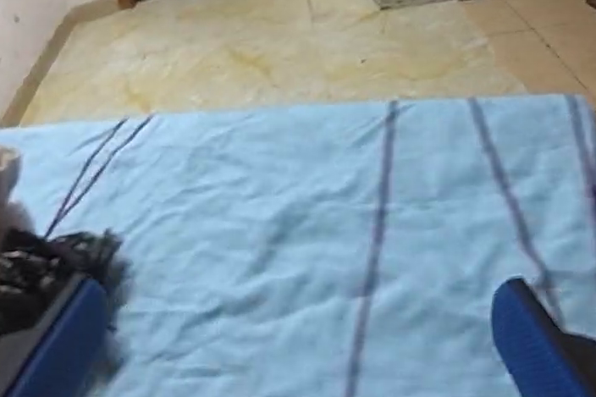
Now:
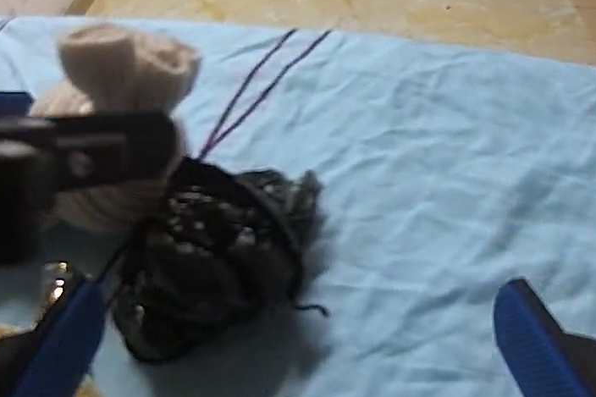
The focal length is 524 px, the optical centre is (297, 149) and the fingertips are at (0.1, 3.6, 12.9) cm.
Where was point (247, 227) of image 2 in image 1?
[50, 271]
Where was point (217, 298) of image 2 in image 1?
[31, 322]
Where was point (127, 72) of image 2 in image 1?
out of view
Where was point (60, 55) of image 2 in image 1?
out of view
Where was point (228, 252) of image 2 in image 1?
[38, 290]
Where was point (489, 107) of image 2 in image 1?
[263, 157]
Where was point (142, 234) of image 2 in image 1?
out of view
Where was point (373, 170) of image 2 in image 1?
[168, 223]
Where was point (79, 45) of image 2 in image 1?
out of view
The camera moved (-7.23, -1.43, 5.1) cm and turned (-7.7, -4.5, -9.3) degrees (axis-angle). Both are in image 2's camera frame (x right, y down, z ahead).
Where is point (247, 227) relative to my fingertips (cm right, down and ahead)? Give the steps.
In image 1: (50, 271)
Lens distortion: too large to triangulate
Estimated depth: about 14.3 cm
Right of the camera = (x - centre x) * depth / focal length = (247 - 297) * 14.3 / 524 = -1.4 cm
Down from the camera = (y - centre y) * depth / focal length = (227 - 149) * 14.3 / 524 = 2.1 cm
From the fingertips = (right, down, depth) - fingertips = (-1.4, 2.1, 14.3) - (0.1, 3.6, 12.9) = (-1.5, -1.5, 1.4) cm
Between the fingers? no
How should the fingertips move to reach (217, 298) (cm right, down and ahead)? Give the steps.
In image 1: (31, 322)
Lens distortion: too large to triangulate
Estimated depth: about 13.6 cm
Right of the camera: about -2.2 cm
Down from the camera: about 4.0 cm
From the fingertips = (right, down, depth) - fingertips = (-2.2, 4.0, 13.6) - (0.1, 3.6, 12.9) = (-2.3, 0.4, 0.7) cm
Between the fingers? maybe
